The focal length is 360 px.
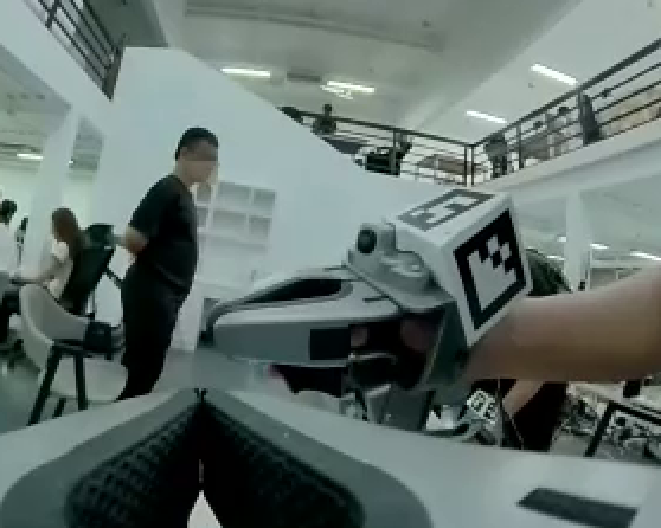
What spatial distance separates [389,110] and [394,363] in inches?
436.90

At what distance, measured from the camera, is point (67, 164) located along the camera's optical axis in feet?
10.54

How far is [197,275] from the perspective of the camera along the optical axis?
419.5 centimetres

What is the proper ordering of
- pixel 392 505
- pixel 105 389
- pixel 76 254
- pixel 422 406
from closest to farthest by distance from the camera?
pixel 392 505 → pixel 422 406 → pixel 105 389 → pixel 76 254

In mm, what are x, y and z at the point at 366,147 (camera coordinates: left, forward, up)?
(-757, 6999, 2230)

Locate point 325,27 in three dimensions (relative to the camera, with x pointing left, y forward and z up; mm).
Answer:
(-183, 6835, 4968)

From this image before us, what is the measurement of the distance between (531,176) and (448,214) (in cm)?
566.1

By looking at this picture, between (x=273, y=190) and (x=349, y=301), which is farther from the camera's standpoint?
(x=273, y=190)

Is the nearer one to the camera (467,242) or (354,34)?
(467,242)

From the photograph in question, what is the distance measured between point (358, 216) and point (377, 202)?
1.282 ft

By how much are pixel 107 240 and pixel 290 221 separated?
2.54m

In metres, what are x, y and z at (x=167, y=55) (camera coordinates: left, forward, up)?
(2.160, 4.187, 2.995)

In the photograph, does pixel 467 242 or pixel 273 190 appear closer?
pixel 467 242

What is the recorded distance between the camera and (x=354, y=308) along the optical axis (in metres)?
0.21

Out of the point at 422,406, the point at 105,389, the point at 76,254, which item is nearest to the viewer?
the point at 422,406

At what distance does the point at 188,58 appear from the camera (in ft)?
13.98

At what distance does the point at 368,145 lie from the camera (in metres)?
7.02

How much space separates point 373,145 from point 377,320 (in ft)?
23.91

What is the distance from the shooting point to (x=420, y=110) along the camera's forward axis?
31.720 ft

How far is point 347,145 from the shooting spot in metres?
6.78

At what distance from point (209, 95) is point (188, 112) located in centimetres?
38.3

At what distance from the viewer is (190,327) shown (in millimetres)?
4046

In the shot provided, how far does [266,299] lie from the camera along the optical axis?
10.12 inches
